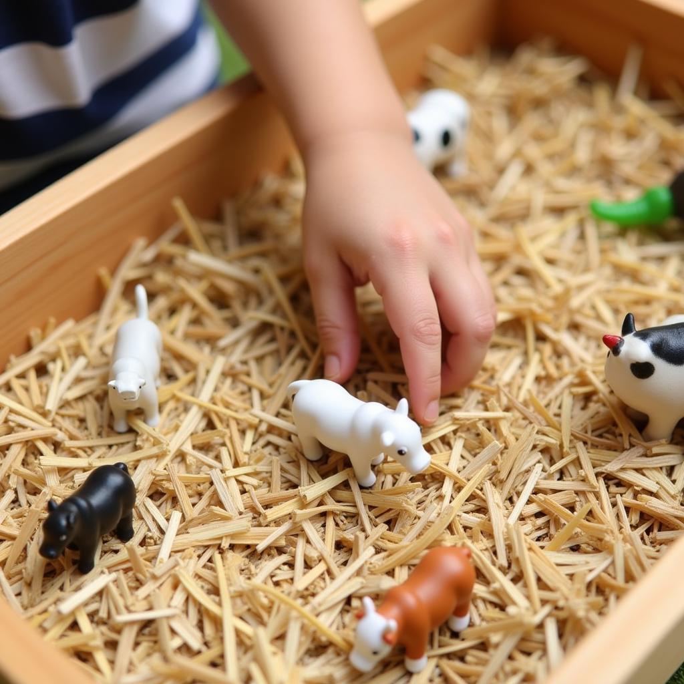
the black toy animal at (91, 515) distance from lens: 15.3 in.
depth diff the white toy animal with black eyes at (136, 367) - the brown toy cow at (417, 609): 2.4 in.
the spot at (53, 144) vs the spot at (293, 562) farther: The spot at (53, 144).
